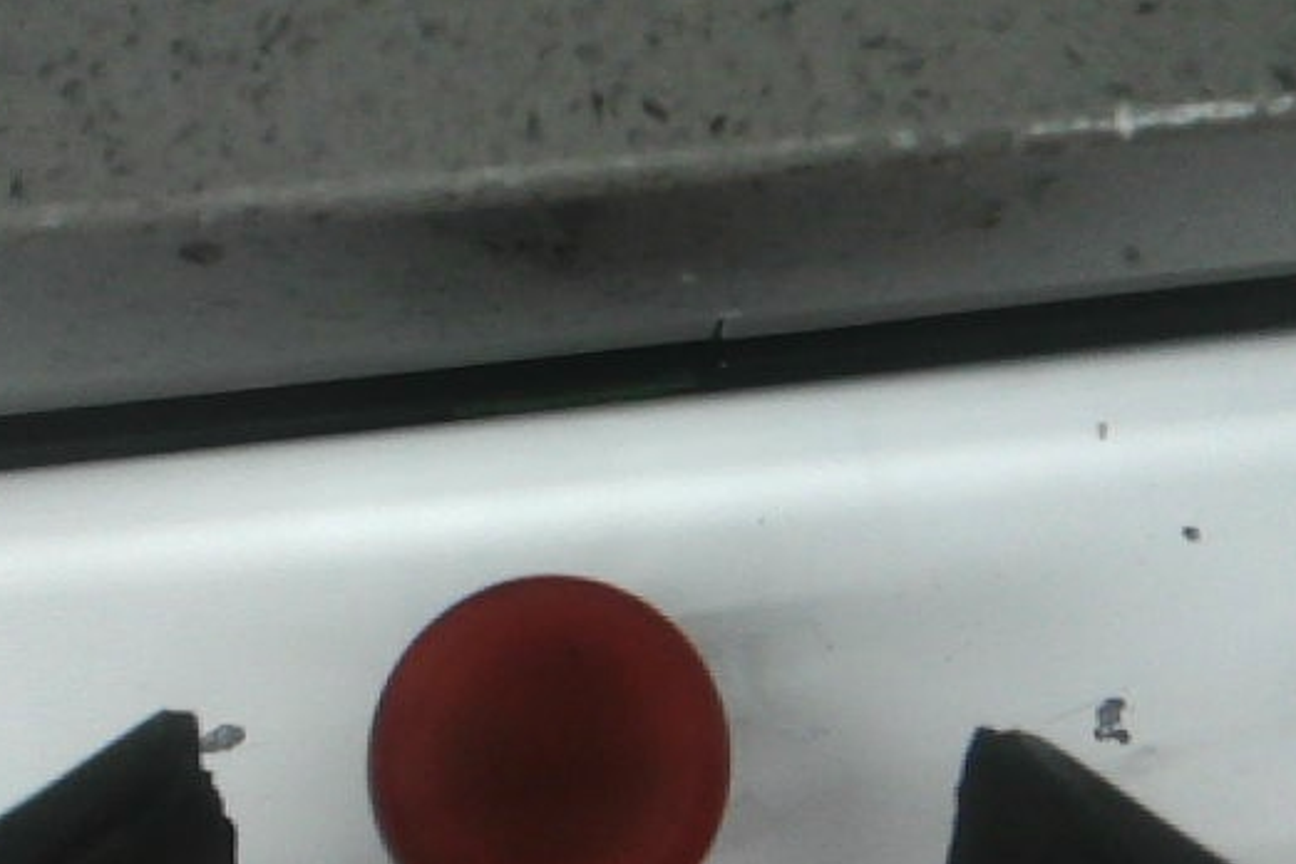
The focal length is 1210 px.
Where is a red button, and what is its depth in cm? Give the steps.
Pixel: (549, 741)
Opposite edges: (371, 763), (728, 763)
Apparent size = 728 - 371 = 357 px
True size ~ 3.8 cm
Distance = focal length * true size / apparent size = 1210 * 3.8 / 357 = 12.9 cm
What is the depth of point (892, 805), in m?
0.198
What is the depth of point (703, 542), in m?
0.209
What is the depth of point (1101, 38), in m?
0.125
